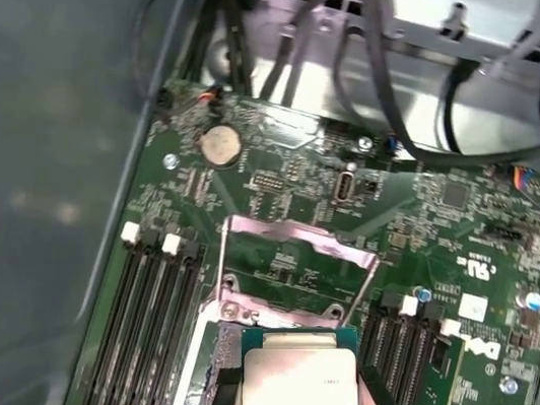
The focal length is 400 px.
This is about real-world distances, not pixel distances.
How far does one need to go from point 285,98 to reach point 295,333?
132mm

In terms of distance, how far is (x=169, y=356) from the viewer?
0.198 meters

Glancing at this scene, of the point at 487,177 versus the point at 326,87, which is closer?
the point at 487,177

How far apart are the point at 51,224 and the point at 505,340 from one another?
0.706 ft

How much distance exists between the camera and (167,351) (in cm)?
19.8

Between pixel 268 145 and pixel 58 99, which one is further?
pixel 268 145

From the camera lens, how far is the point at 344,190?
19.4cm

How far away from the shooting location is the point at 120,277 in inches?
7.98

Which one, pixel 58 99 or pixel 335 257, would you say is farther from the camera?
pixel 335 257

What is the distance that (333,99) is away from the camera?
0.746ft

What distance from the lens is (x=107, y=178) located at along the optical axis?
188mm

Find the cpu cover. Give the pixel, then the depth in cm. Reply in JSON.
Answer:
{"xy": [299, 238], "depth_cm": 20.3}

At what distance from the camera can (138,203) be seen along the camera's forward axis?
0.209 meters

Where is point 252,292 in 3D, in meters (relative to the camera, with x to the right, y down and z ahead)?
(-0.009, 0.046, 0.202)

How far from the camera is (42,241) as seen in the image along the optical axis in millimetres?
151

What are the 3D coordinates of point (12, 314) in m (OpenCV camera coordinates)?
(-0.092, 0.040, 0.143)

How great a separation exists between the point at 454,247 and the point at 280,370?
113mm

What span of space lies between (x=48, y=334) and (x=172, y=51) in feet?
0.499
